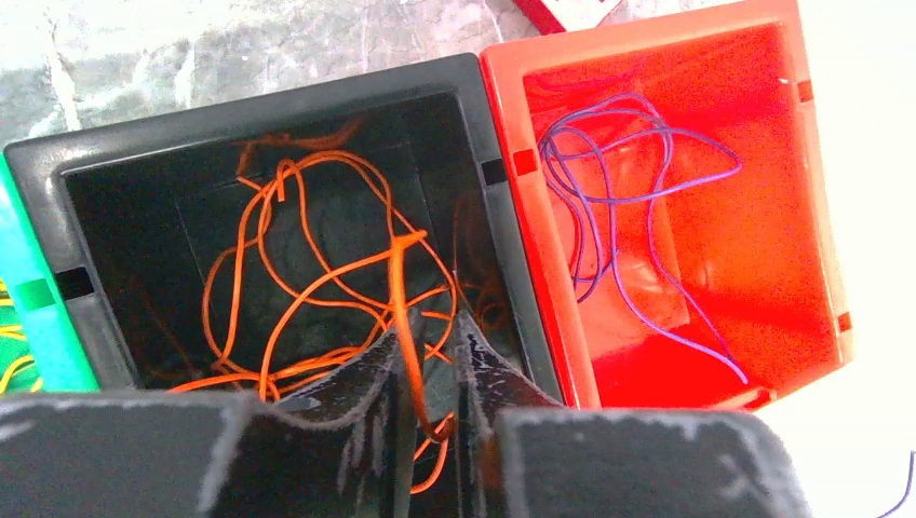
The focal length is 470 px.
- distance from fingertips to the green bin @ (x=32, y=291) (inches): 4.1
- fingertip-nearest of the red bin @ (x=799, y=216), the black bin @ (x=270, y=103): black bin
